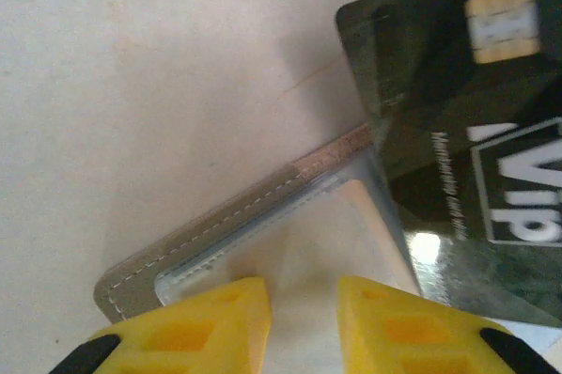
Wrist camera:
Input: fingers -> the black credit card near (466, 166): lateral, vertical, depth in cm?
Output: You'd move 3 centimetres to the right, 4 centimetres up and 0 centimetres back.
